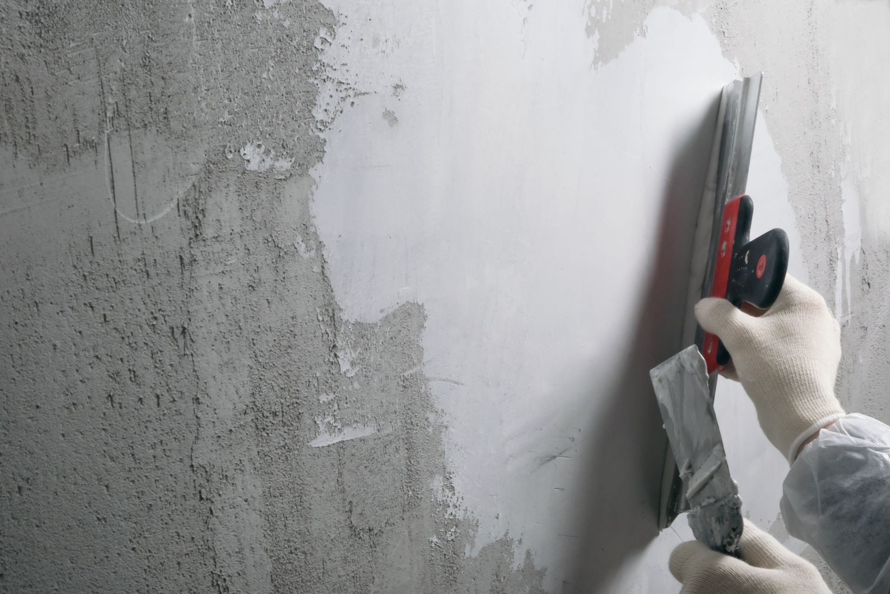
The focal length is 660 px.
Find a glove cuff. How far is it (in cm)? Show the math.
Location: (809, 434)
Endpoints: (785, 455), (839, 407)
Span in the image = √((839 - 785)² + (455 - 407)²) = 72 px
Physical span ≈ 5.8 cm
Depth = focal length · physical span / span in the image = 660 · 5.8 / 72 = 53.2 cm
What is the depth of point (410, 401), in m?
0.59
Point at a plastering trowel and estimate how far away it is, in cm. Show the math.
Location: (707, 351)
Endpoints: (696, 537), (749, 77)
Span in the image = √((749 - 696)² + (537 - 77)²) = 463 px
Physical span ≈ 44.1 cm
Depth = focal length · physical span / span in the image = 660 · 44.1 / 463 = 62.9 cm
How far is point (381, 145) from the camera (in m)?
0.56
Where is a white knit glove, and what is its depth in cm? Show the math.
Location: (782, 361)
Endpoints: (763, 314), (812, 432)
Span in the image = √((812 - 763)² + (432 - 314)²) = 128 px
Physical span ≈ 10.9 cm
Depth = focal length · physical span / span in the image = 660 · 10.9 / 128 = 56.2 cm
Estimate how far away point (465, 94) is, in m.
0.59
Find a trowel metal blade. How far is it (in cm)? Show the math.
Location: (705, 237)
Endpoints: (662, 526), (740, 80)
Span in the image = √((740 - 662)² + (526 - 80)²) = 453 px
Physical span ≈ 49.0 cm
Depth = focal length · physical span / span in the image = 660 · 49.0 / 453 = 71.4 cm
